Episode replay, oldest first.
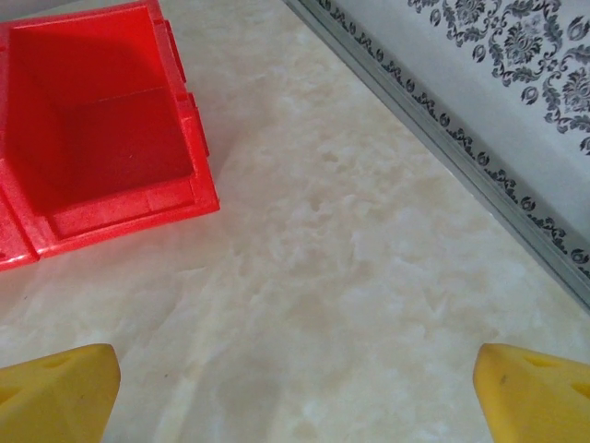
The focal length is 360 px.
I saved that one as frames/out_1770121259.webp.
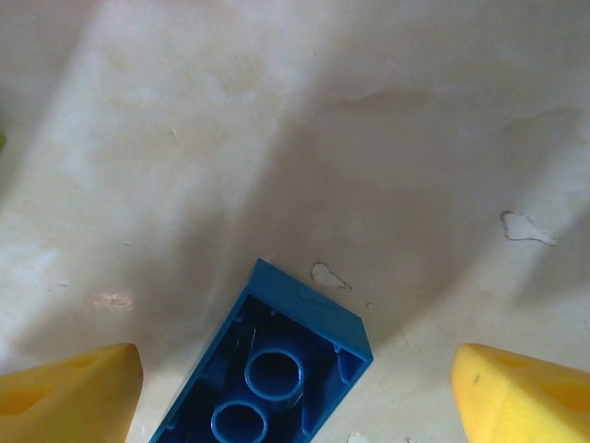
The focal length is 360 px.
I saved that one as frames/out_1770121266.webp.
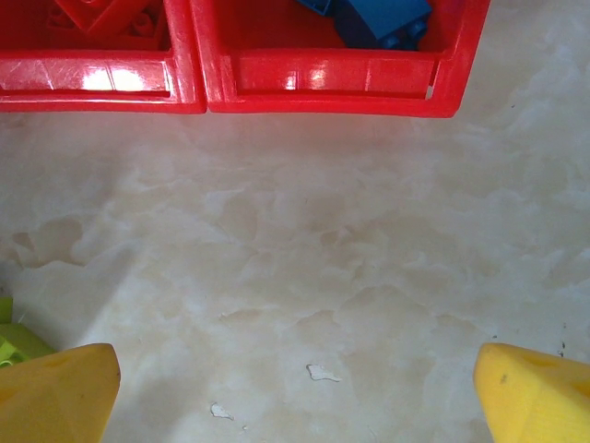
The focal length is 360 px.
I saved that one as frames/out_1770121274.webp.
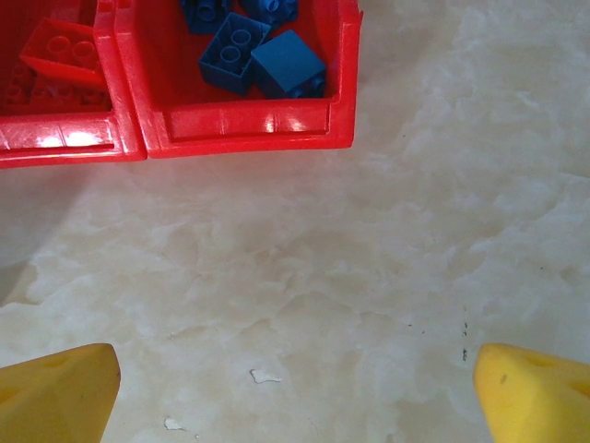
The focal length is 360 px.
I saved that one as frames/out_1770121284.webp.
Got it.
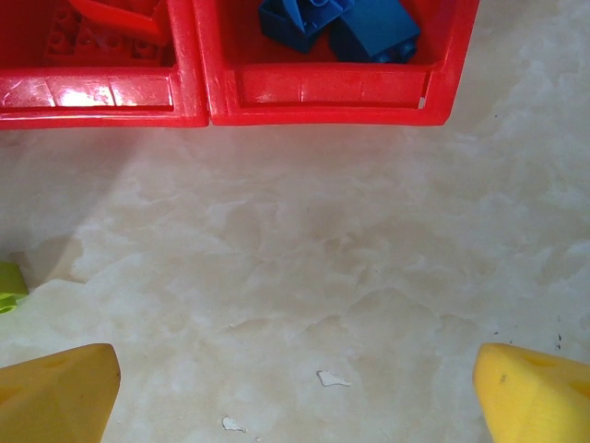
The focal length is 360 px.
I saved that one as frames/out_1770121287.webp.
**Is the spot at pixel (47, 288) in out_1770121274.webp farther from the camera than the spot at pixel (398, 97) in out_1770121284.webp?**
no

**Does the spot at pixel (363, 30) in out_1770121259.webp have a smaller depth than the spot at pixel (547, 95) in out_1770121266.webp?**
no

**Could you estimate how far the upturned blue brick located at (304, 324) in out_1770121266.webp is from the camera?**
about 7.7cm

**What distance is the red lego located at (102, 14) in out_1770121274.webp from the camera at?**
about 17.4cm

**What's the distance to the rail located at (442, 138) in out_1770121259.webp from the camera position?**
about 36.3cm

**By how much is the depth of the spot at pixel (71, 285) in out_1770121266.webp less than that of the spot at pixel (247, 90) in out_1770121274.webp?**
6.9cm

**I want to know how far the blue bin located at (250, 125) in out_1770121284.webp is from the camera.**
about 20.5cm

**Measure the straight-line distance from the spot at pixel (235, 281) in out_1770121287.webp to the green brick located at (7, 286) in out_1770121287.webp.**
about 11.3cm

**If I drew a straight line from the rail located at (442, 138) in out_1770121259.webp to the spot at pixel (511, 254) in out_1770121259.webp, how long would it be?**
about 14.4cm

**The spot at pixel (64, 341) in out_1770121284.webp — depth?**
about 20.3cm

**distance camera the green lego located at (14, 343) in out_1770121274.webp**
about 17.1cm

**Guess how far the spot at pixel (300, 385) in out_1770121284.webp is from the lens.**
about 19.7cm

